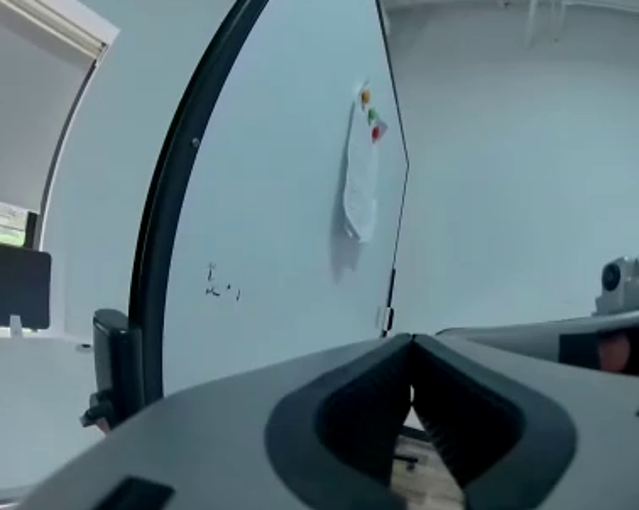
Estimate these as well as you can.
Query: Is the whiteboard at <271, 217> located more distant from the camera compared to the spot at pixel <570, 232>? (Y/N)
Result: N
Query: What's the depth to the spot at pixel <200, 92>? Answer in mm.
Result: About 152 millimetres
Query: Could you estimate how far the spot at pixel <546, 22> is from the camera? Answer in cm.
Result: About 99.8 centimetres
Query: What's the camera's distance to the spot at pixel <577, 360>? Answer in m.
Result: About 0.062 metres
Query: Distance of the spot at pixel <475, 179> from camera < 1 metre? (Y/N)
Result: N
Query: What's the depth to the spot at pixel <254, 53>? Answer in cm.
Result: About 17.8 centimetres
